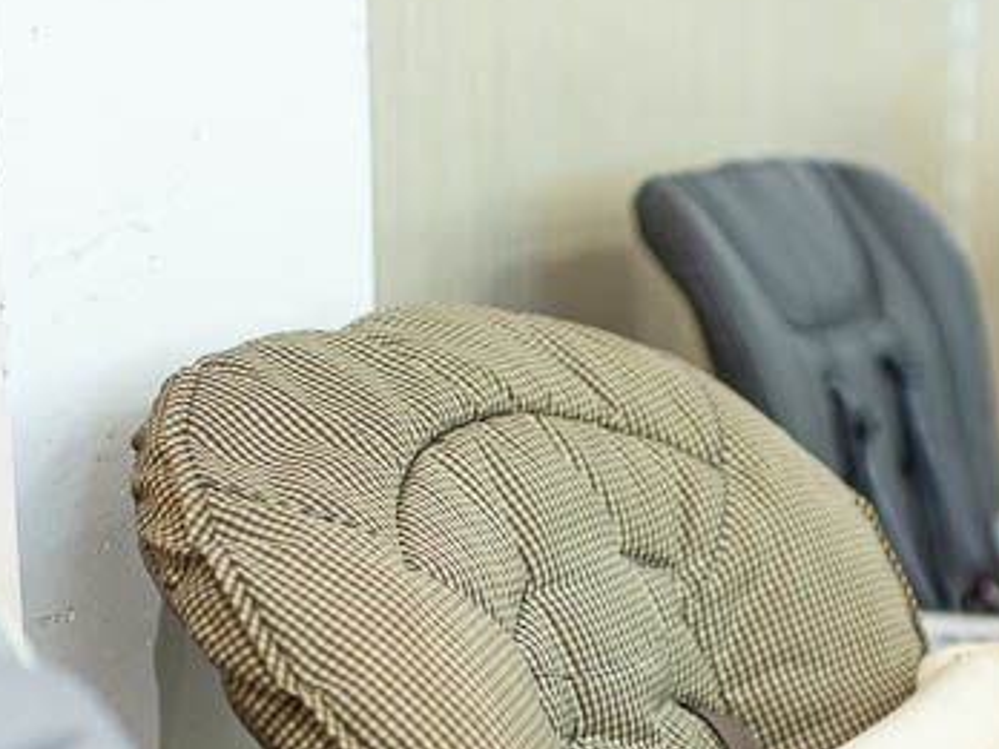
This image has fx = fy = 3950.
depth of the houndstooth fabric cushion near column 509, row 586
Answer in feet. around 6.2 ft
